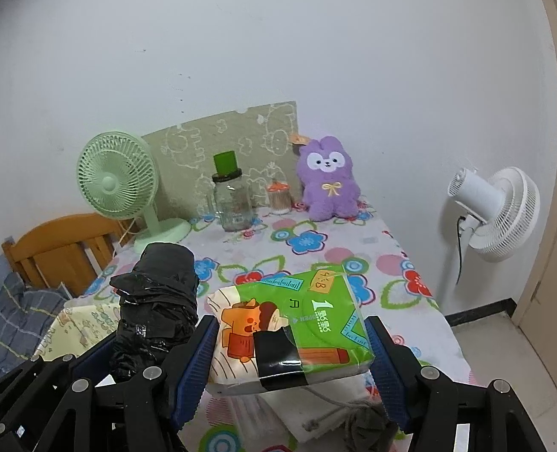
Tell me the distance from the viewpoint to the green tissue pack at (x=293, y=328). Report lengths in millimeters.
105 millimeters from the camera.
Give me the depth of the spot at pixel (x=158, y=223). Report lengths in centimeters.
It's about 67.1 centimeters away.
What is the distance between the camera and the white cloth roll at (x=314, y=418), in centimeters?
About 19.5 centimeters from the camera.
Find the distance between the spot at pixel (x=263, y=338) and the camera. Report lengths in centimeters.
Its depth is about 10.4 centimeters.
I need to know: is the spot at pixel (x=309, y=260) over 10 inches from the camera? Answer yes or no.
Yes.
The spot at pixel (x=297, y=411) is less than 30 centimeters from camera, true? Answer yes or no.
Yes.
